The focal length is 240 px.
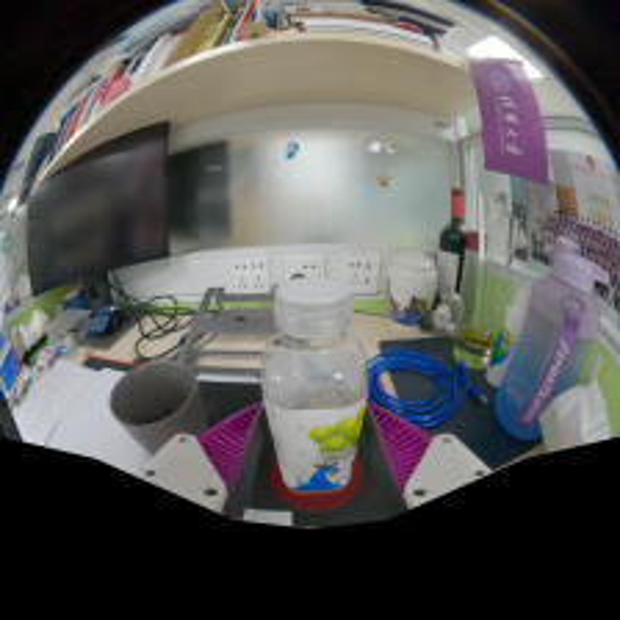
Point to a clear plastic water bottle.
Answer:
(314,388)

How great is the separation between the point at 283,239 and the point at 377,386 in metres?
0.356

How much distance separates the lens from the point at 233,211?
0.475 m

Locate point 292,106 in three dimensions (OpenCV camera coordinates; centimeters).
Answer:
(-4.1, -41.8, 36.5)

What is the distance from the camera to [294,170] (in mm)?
441

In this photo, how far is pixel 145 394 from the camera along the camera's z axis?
0.180 meters

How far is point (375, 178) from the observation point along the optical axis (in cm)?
44.4

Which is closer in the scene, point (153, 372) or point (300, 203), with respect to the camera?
point (153, 372)

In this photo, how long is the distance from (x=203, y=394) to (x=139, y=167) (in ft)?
1.544

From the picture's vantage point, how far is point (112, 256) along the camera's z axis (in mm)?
397

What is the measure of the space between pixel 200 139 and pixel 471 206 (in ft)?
2.028

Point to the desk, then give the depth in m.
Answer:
[131,341], 0.409 m

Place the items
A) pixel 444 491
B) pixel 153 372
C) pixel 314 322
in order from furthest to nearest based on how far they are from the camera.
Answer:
pixel 153 372 → pixel 314 322 → pixel 444 491

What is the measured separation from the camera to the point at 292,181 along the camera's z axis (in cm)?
45.1

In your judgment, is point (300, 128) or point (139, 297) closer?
point (300, 128)

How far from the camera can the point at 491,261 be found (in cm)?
28.8

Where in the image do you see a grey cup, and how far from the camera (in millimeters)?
[156, 408], 190 millimeters

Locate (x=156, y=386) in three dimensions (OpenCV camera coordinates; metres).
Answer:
(-0.148, 0.074, 0.187)

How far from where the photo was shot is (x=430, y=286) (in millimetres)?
392

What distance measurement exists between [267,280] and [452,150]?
1.739ft
